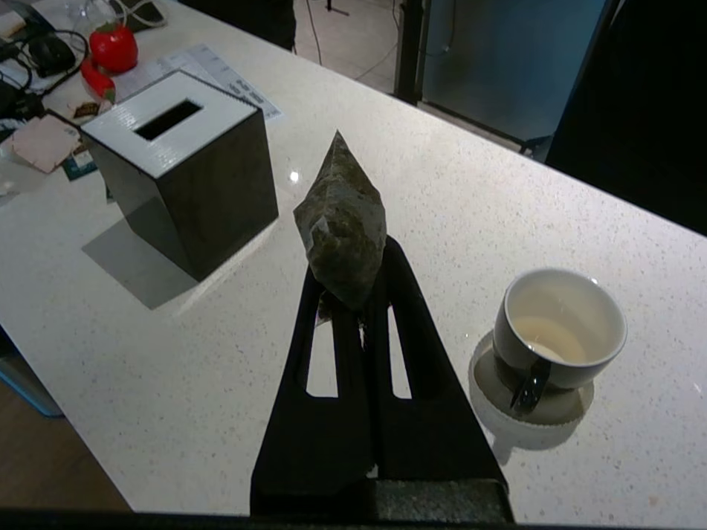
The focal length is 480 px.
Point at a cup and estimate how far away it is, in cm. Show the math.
Position in the image: (561, 320)
Endpoints: (497, 357), (613, 299)
Size in pixels = √((613 − 497)² + (357 − 299)²) = 130 px
Actual size ≈ 9.9 cm
Distance from the camera = focal length × actual size / size in pixels = 480 × 9.9 / 130 = 36.6 cm
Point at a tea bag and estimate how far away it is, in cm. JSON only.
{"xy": [340, 211], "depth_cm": 9.5}
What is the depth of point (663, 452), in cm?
38.1
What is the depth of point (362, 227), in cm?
9.6
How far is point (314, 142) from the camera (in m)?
0.685
